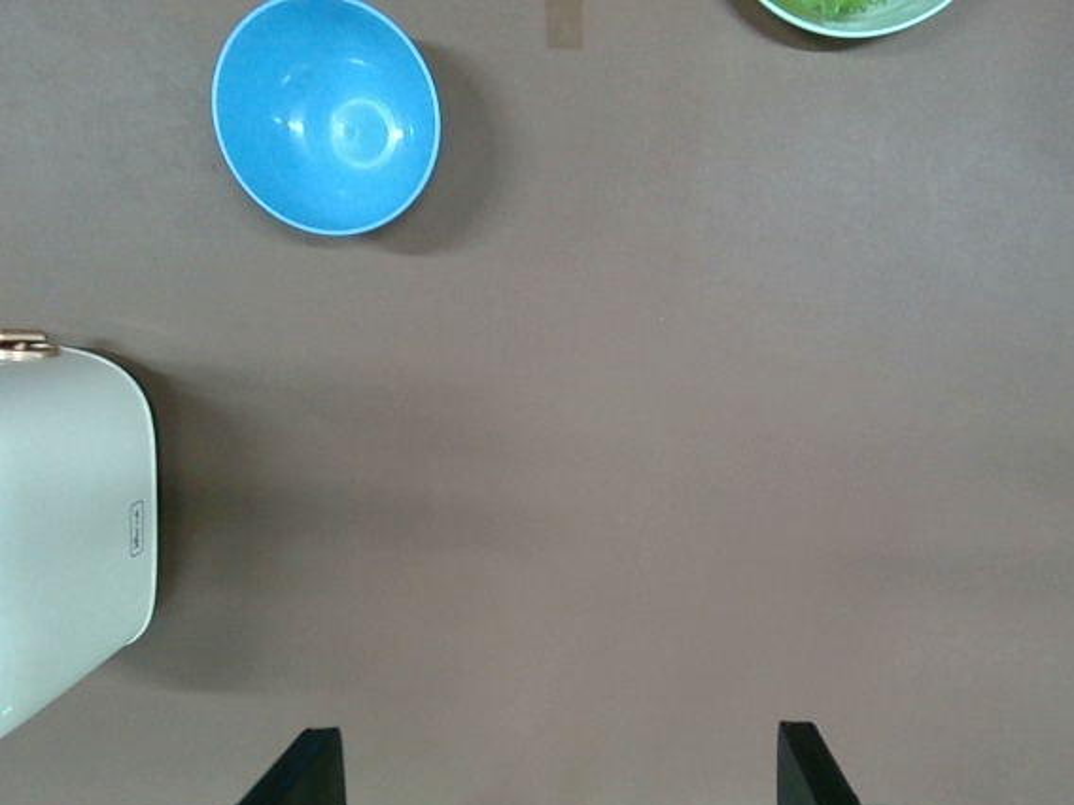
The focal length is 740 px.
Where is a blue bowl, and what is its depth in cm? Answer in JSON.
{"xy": [326, 93], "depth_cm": 47.0}
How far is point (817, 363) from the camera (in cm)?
53.6
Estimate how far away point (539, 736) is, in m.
0.619
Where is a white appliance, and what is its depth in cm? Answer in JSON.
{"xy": [78, 433], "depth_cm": 45.1}
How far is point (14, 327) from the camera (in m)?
0.517
